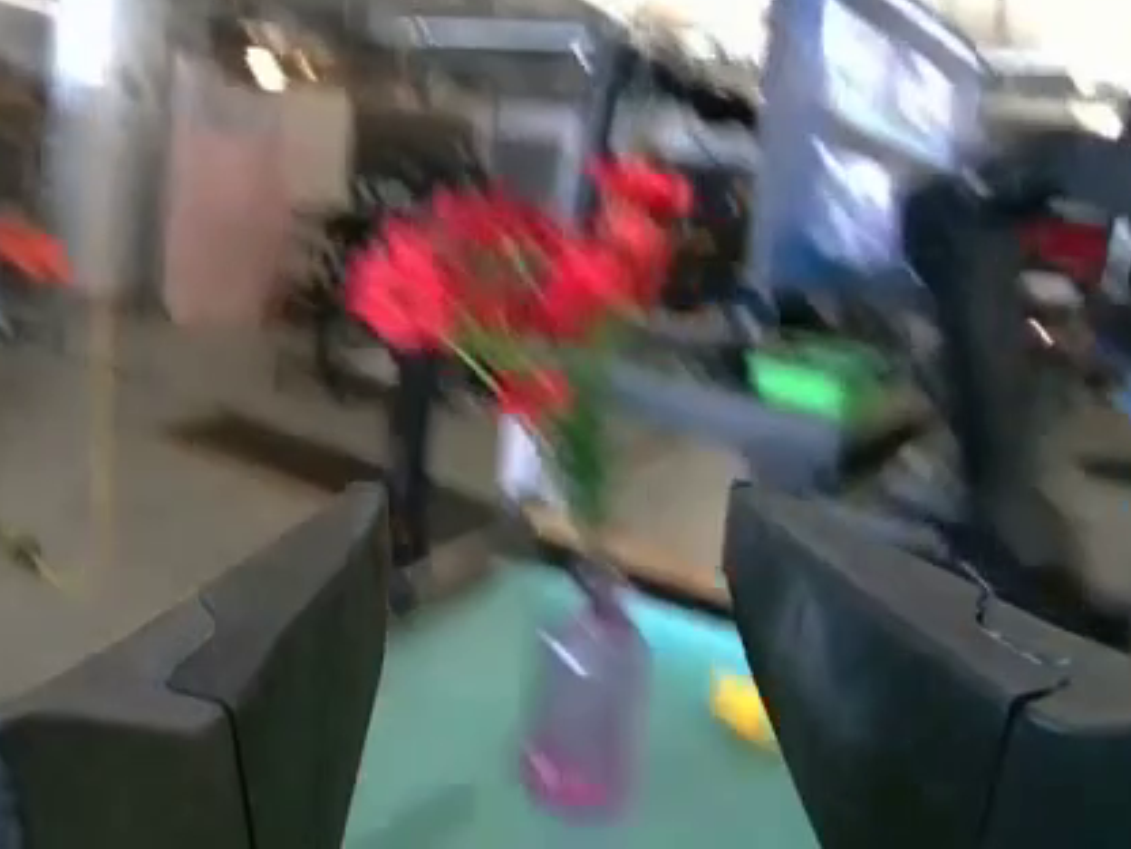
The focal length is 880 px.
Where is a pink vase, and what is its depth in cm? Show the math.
Location: (594, 676)
Edges: (539, 686), (643, 703)
Apparent size = sqrt((643 - 539)**2 + (703 - 686)**2) = 105 px
Physical size ~ 5.8 cm
Depth = focal length * physical size / apparent size = 880 * 5.8 / 105 = 48.6 cm
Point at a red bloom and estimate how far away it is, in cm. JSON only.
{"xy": [534, 387], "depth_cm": 38.2}
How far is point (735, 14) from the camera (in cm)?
432.7
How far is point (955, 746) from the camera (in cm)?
6.3
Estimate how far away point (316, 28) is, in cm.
466.7
